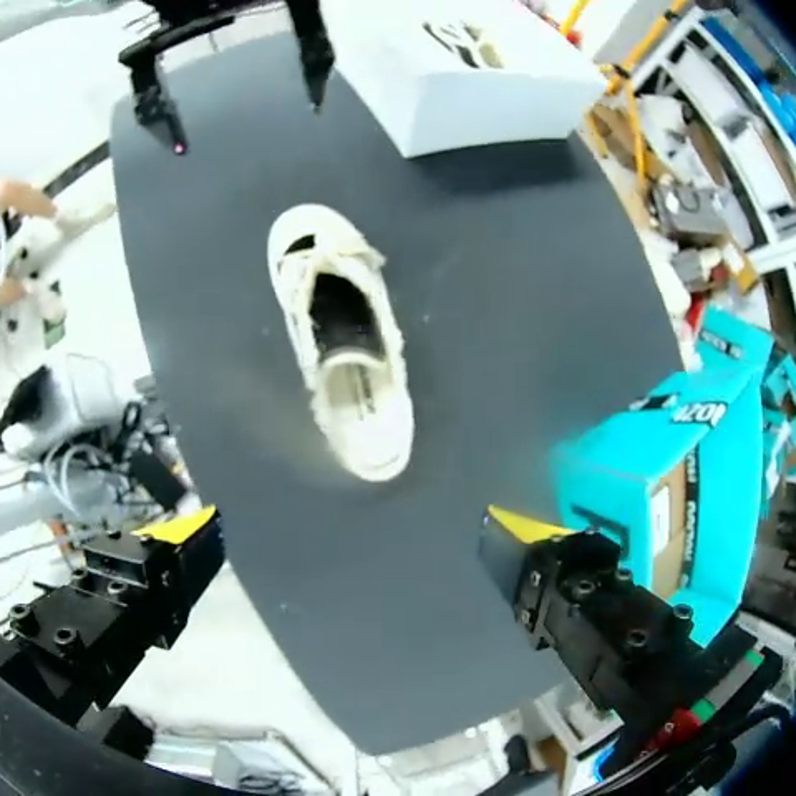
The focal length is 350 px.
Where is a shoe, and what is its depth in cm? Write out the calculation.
Position in the image: (327, 281)
Edges: (295, 354), (398, 330)
Size in the image = sqrt((398 - 295)^2 + (354 - 330)^2) = 106 px
Actual size: about 8.3 cm
Distance from the camera = focal length * actual size / size in the image = 350 * 8.3 / 106 = 27.4 cm
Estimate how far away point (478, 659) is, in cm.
34.0
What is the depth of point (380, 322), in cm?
27.3
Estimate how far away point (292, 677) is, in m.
1.041
